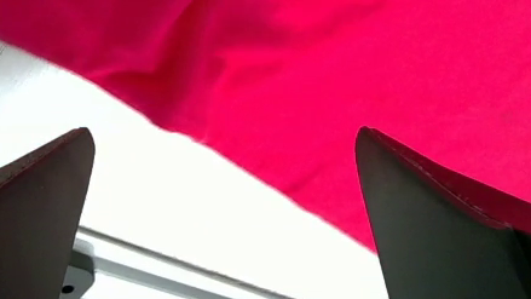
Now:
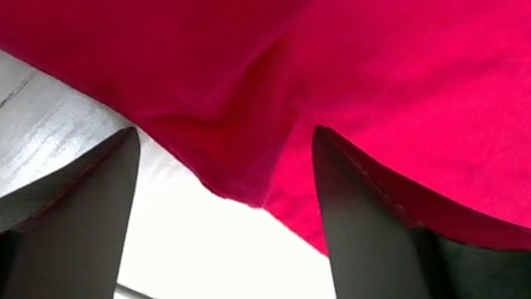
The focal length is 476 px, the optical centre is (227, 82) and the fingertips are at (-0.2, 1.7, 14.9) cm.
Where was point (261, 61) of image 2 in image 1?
[183, 19]
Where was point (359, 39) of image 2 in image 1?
out of view
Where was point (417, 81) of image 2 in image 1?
[319, 26]
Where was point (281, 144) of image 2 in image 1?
[211, 86]
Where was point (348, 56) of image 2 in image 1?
[259, 9]
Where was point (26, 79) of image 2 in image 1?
out of view
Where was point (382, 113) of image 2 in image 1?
[291, 54]
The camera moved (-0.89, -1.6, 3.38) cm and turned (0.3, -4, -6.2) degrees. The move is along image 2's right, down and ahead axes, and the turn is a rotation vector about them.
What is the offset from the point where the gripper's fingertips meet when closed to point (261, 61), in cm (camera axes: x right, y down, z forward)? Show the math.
Same point in image 1: (183, 19)
Lens distortion: small
Without the rotation = (183, 19) rotated by (-0.3, 4, 6.2) degrees = (223, 19)
Parallax in y = 19 - 61 = -42 px
Pixels from centre = 19 - 82 = -63 px
Depth = (focal length · move down - pixels from centre · move ahead) / parallax = (476 · (-1.6) - (-63) · 3.38) / (-42) = (-761.6 - (-212.94)) / (-42) = -548.66 / (-42) = 13.1 cm
Right of the camera = (x - centre x) · depth / focal length = (261 - 227) · 13.1 / 476 = 0.9 cm
Down from the camera = (y - centre y) · depth / focal length = (61 - 82) · 13.1 / 476 = -0.6 cm
From the fingertips = (right, down, depth) - fingertips = (0.9, -0.6, 13.1) - (-0.2, 1.7, 14.9) = (1.1, -2.3, -1.8) cm
Between the fingers? no
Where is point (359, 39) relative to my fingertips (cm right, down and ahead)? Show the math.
Same point in image 1: out of view, so can't triangulate
Depth ≈ 14.1 cm
Right of the camera = (x - centre x) · depth / focal length = (359 - 227) · 14.1 / 476 = 3.9 cm
Down from the camera = (y - centre y) · depth / focal length = (39 - 82) · 14.1 / 476 = -1.3 cm
From the fingertips = (right, down, depth) - fingertips = (3.9, -1.3, 14.1) - (-0.2, 1.7, 14.9) = (4.1, -3.0, -0.8) cm
Between the fingers? no
